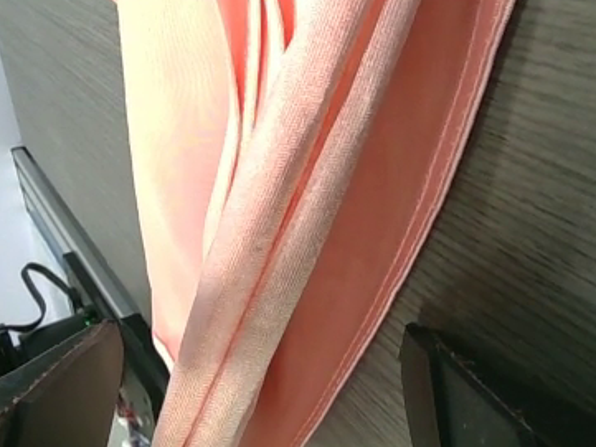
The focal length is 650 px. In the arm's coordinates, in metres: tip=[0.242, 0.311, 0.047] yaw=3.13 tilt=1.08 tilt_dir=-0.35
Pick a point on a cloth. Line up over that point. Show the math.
Cloth: pixel (312, 17)
Going straight down, the gripper lands at: (261, 342)
Offset right in the picture: about 0.010 m
Offset up in the picture: about 0.074 m
Picture right, in the arm's axes = (cos(yaw), sin(yaw)) = (cos(3.13), sin(3.13)) = (-1.000, 0.012)
Picture up, in the arm's axes = (-sin(yaw), cos(yaw)) = (-0.012, -1.000)
Move = offset right * picture right + offset up * picture up = 0.010 * (-1.000, 0.012) + 0.074 * (-0.012, -1.000) = (-0.011, -0.074) m
Target = tip + move = (0.242, 0.311) + (-0.011, -0.074) = (0.231, 0.237) m
Length of the move = sqrt((-0.011)^2 + (-0.074)^2) = 0.075 m
Lined up before moving (within 0.02 m)? 0.075 >= 0.02, so no
